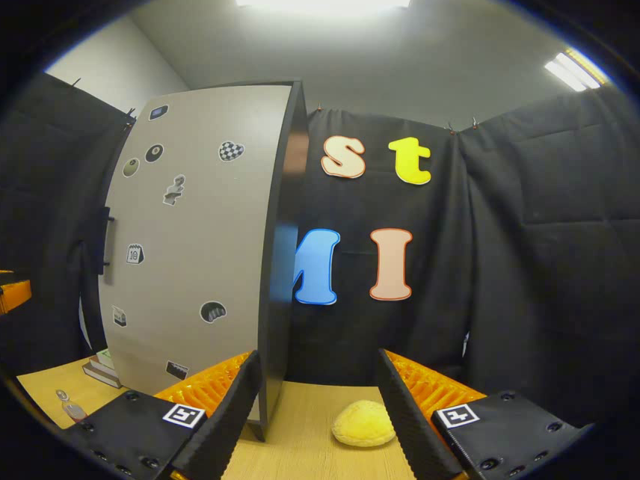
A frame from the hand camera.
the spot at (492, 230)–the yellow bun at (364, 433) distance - 88.4 centimeters
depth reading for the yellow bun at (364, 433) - 42.5 centimeters
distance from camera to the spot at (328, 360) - 90.4 centimeters
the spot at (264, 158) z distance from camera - 39.7 centimeters
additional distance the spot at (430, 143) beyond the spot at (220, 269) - 57.9 centimeters
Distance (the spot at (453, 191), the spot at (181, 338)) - 108.0 centimeters
